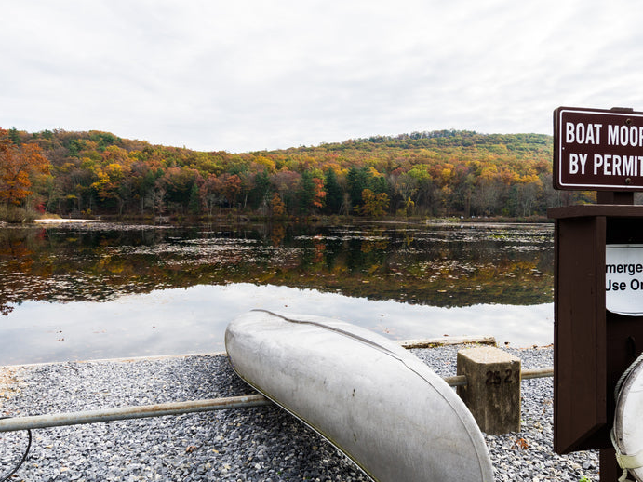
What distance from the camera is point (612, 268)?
2.41 m

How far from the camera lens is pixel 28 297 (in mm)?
12952

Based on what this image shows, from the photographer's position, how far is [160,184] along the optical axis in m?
76.5

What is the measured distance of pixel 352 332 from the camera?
3.83m

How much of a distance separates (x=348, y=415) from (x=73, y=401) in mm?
3885

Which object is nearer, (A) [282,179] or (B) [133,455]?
(B) [133,455]

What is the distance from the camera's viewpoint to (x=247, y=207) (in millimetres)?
77809

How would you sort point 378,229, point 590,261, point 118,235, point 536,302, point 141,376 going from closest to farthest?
point 590,261
point 141,376
point 536,302
point 118,235
point 378,229

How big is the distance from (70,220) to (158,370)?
6708 cm

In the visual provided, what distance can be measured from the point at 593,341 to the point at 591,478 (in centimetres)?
172

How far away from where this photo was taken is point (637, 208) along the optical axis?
2247 millimetres

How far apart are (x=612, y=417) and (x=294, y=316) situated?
130 inches

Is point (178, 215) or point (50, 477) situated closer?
point (50, 477)

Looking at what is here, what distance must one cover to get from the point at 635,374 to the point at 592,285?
0.50 m

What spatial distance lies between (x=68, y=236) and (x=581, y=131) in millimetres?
37986

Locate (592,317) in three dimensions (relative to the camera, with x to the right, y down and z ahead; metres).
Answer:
(1.40, 0.40, 2.25)

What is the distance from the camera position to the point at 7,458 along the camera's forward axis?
376 cm

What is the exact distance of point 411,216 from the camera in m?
72.4

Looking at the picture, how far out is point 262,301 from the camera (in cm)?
1238

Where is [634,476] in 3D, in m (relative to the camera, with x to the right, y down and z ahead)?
(1.69, 1.27, 2.33)

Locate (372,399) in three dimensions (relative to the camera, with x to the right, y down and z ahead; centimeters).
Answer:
(33, 100, 279)

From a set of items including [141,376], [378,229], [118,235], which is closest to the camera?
[141,376]

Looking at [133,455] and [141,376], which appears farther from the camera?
[141,376]
